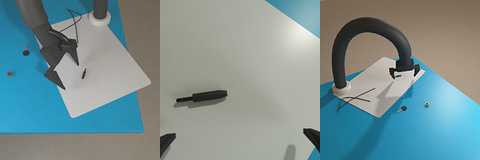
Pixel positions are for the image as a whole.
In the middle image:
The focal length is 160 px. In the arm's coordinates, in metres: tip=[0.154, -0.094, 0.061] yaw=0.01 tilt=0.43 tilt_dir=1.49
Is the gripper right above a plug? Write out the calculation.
Plug: pixel (204, 96)
Spot straight below the gripper: (239, 132)
Offset right in the image ≈ -0.030 m
Offset up in the image ≈ 0.030 m
Image right, in the arm's axes = (cos(yaw), sin(yaw)) = (cos(0.01), sin(0.01)) = (1.000, 0.010)
Image up, in the arm's axes = (-sin(yaw), cos(yaw)) = (-0.010, 1.000)
Move = offset right × image right + offset up × image up = -0.030 × (1.000, 0.010) + 0.030 × (-0.010, 1.000) = (-0.030, 0.030) m
New position = tip + move = (0.154, -0.094) + (-0.030, 0.030) = (0.124, -0.064) m
Length of the move = √((-0.030)² + 0.030²) = 0.042 m
Lined up (within 0.02 m)? 0.042 ≥ 0.02, so no
